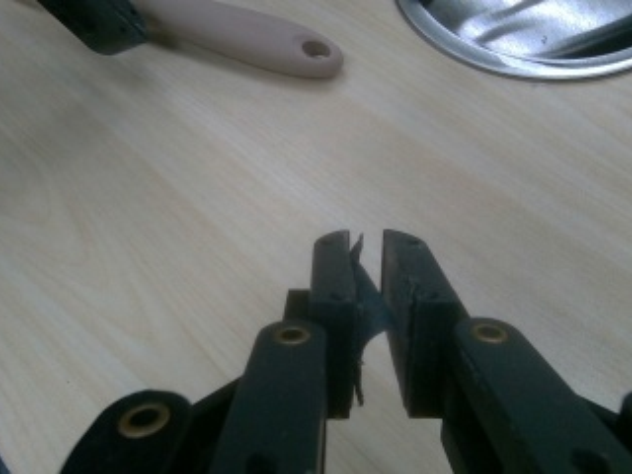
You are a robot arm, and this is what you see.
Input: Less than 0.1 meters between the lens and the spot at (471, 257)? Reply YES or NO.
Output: NO.
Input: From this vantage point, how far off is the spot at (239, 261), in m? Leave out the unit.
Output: 0.172
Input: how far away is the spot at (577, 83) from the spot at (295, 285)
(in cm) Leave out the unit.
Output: 14.7
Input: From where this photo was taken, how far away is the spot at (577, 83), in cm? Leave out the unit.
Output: 17.9
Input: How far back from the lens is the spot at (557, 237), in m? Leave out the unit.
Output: 0.158
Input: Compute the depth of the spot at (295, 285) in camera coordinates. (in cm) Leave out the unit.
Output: 16.5
